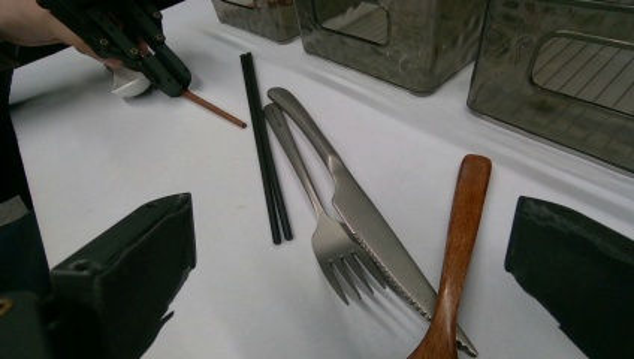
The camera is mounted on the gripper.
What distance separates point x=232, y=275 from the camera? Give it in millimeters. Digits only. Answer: 173
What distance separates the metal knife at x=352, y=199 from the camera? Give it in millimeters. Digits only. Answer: 186
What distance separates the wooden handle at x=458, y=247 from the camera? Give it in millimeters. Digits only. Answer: 152
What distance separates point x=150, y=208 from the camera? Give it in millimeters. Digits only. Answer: 78
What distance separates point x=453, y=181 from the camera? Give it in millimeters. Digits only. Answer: 186
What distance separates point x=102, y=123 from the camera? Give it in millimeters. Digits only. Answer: 310
